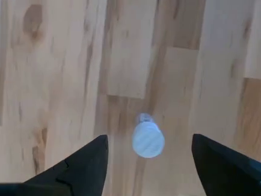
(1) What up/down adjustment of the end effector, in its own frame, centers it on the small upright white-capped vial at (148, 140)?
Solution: up by 0.3 in
